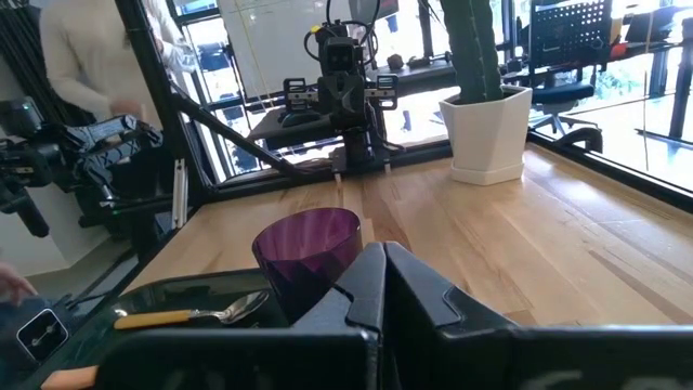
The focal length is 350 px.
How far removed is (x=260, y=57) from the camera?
3276mm

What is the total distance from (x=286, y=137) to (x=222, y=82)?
2715 millimetres

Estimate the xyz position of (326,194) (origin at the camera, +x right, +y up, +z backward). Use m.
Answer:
(-0.049, 0.004, -0.696)

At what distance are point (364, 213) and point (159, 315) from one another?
12.59 inches

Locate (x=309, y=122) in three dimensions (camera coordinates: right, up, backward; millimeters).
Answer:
(-134, 234, -1119)

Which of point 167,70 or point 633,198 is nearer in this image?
point 633,198

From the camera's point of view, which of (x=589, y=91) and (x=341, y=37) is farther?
(x=589, y=91)

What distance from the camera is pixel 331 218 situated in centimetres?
31.0

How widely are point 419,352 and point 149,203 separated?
0.884 m

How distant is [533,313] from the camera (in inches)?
12.42

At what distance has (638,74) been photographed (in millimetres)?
3033

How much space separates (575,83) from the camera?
3103mm

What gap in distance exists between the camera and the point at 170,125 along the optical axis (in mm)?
716

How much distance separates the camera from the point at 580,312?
1.001 ft

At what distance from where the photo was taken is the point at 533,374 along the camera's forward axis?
0.118ft

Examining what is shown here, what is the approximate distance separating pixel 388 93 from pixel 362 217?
0.206 m

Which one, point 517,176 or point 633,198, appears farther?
point 517,176
